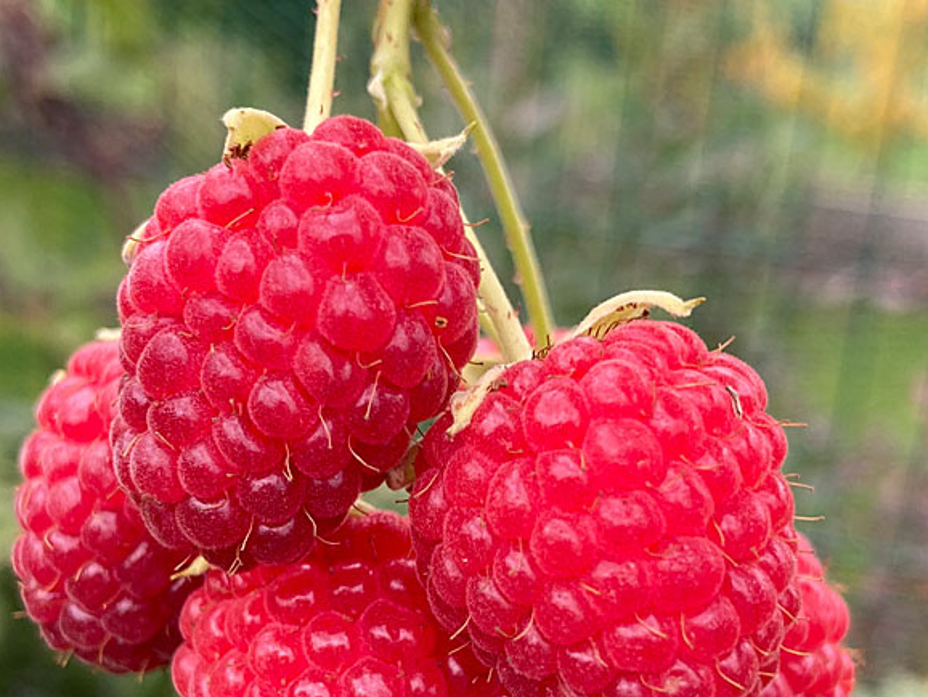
From the viewpoint of this photo, the fruit cluster @ (488,567) is 98 mm away.
From the viewpoint of this photo, the raspberry @ (289,339) is 97 mm away.
From the viewpoint of this photo, the point at (519,599) is 98 mm away.
From the viewpoint of this photo, the point at (519,413) is 101 mm away.
